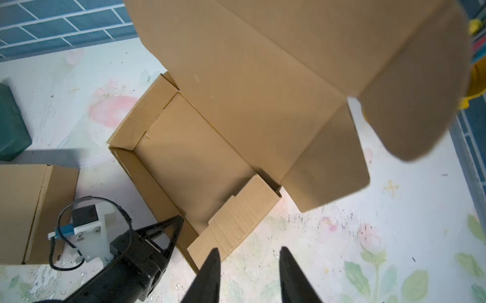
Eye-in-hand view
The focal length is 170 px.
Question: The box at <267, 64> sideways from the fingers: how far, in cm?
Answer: From here, 1.3 cm to the right.

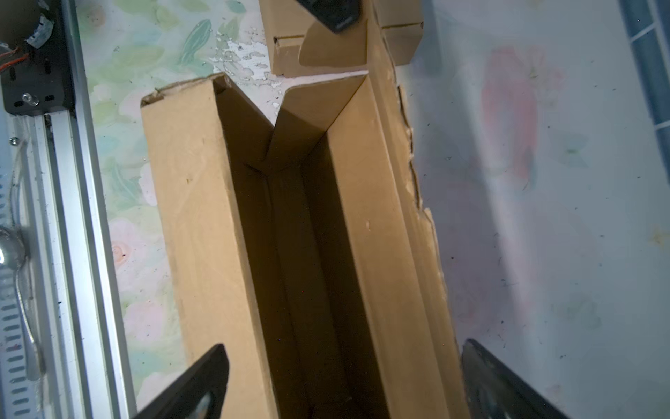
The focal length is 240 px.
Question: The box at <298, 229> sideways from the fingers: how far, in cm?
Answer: From here, 4.7 cm to the left.

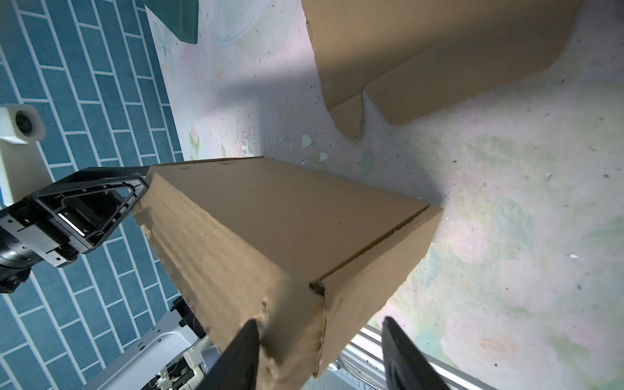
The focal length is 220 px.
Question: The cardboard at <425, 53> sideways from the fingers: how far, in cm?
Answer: From here, 9.5 cm to the right.

